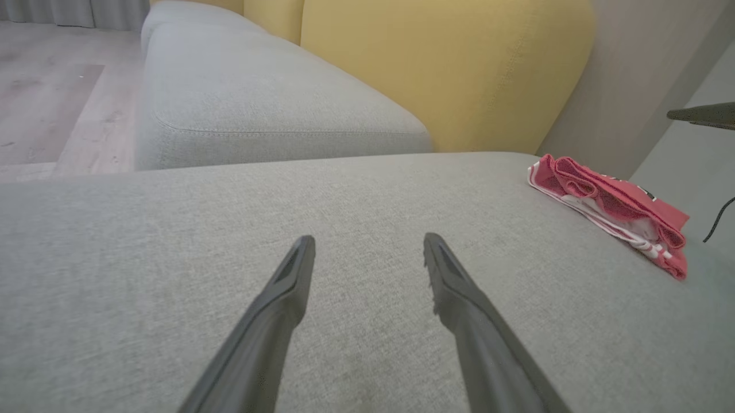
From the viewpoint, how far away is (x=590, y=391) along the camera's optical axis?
0.136 metres

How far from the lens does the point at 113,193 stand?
7.53 inches

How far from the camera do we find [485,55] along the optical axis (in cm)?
56.6

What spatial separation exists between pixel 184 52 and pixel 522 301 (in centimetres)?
82.6

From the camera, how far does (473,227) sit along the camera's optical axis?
0.233 m

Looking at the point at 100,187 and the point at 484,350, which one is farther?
the point at 100,187

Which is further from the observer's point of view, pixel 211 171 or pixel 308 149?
pixel 308 149

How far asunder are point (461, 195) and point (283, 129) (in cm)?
31.3

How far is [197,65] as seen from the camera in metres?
0.555

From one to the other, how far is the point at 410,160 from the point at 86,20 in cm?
355.2

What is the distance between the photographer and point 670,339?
182 millimetres

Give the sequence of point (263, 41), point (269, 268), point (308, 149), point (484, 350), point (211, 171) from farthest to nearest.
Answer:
1. point (263, 41)
2. point (308, 149)
3. point (211, 171)
4. point (269, 268)
5. point (484, 350)

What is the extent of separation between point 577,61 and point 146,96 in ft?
2.882

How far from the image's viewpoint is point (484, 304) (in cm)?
7.3

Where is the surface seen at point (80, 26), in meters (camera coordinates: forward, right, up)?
(2.247, -2.500, 1.679)

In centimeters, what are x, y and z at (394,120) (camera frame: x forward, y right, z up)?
(59.2, 5.7, 21.0)

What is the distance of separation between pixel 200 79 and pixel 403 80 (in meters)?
0.497

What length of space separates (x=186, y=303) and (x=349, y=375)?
8.2cm

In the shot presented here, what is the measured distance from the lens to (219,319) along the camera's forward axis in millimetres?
126

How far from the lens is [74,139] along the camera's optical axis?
2.882 feet

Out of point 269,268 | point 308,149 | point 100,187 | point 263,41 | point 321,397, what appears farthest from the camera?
point 263,41

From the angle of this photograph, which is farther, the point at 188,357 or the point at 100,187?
the point at 100,187

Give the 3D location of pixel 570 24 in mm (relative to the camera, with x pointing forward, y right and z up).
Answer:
(539, 407, 392)
